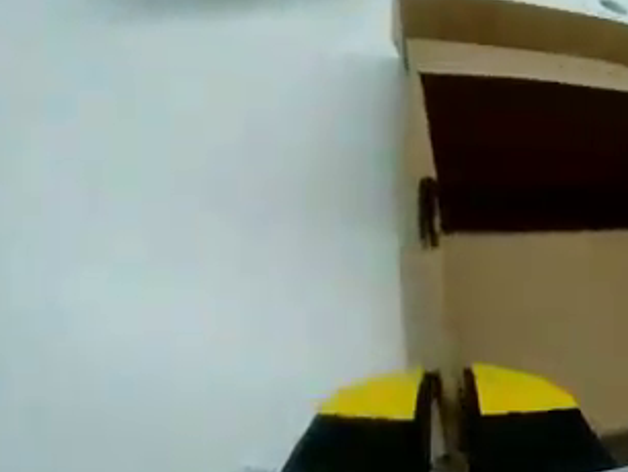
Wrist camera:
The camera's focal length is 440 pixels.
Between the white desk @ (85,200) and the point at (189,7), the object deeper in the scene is the point at (189,7).
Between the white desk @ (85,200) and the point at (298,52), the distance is 207 millimetres.
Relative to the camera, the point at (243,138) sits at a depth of 287 millimetres.
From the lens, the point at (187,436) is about 186 millimetres away.
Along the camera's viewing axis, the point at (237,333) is 213 millimetres out.
